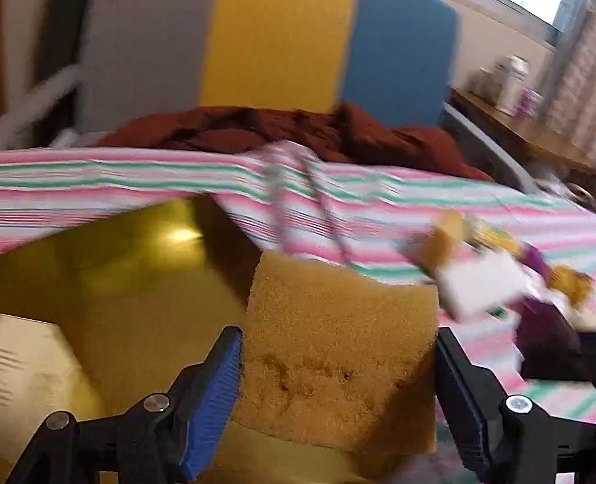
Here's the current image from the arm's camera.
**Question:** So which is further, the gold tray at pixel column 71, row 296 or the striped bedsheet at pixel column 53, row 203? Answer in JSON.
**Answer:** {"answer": "striped bedsheet"}

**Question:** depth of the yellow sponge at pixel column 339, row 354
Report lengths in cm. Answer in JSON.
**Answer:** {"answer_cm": 11.7}

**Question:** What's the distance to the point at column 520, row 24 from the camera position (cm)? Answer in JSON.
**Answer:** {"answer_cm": 118.2}

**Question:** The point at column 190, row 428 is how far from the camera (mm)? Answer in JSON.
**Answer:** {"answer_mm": 73}

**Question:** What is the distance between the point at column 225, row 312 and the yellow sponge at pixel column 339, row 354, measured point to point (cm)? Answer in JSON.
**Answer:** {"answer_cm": 19.0}

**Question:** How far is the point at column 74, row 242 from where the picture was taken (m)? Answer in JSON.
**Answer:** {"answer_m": 0.267}

